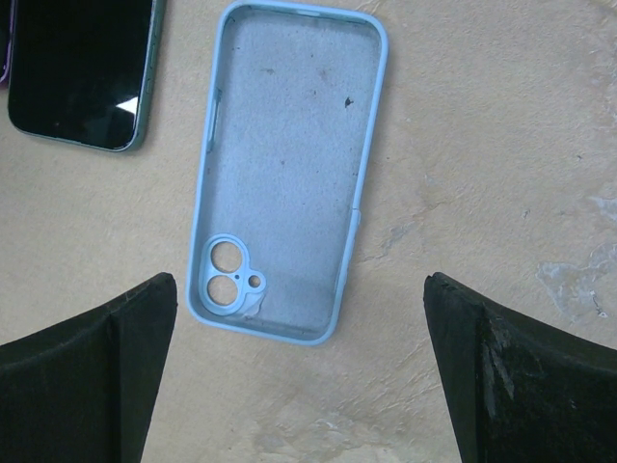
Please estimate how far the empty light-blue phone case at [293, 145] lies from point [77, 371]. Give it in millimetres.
Approx. 138 mm.
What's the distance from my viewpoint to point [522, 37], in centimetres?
Approx. 17.8 cm.
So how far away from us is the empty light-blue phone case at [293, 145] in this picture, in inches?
Approx. 7.7 in.
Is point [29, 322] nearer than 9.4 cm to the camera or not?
No.
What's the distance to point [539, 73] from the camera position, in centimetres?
Approx. 17.9 cm.
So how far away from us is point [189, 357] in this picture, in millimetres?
Approx. 221 mm.
